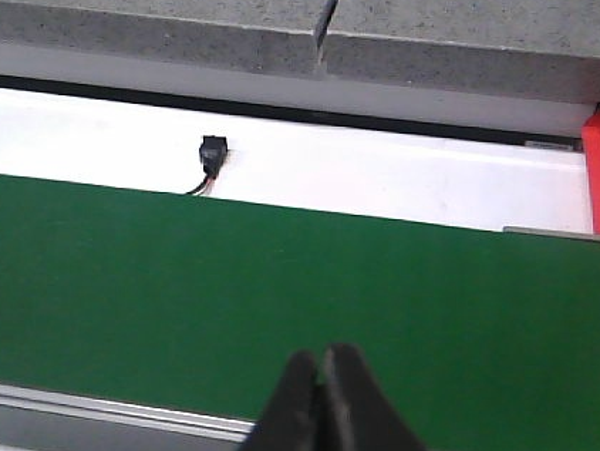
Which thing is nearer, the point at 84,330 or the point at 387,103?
the point at 84,330

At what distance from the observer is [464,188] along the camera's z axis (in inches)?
21.19

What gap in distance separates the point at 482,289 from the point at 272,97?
0.292 metres

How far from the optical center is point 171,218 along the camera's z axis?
42.8 centimetres

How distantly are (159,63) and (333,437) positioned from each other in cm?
54.8

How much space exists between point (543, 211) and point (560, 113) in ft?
0.280

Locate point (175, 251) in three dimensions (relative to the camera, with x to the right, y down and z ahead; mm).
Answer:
(-73, 15, 410)

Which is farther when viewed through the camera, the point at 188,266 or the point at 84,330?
the point at 188,266

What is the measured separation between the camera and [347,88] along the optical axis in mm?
574

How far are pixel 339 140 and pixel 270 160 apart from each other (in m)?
0.062

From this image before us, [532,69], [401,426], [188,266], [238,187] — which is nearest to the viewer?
[401,426]

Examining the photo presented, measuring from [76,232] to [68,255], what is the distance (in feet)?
0.058

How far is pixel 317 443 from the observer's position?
0.290 feet

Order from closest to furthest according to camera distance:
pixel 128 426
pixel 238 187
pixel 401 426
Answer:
pixel 401 426 → pixel 128 426 → pixel 238 187

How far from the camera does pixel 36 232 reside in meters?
0.422

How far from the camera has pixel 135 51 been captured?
58.3cm

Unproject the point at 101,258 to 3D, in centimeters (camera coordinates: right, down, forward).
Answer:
(-11.4, 1.9, 40.8)

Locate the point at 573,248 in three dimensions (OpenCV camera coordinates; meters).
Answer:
(0.158, 0.013, 0.398)

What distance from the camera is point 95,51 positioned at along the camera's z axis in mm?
599

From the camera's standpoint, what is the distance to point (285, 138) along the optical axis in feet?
1.931

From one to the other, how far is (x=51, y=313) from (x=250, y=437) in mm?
323

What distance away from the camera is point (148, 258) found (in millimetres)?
407

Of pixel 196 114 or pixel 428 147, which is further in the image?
pixel 196 114
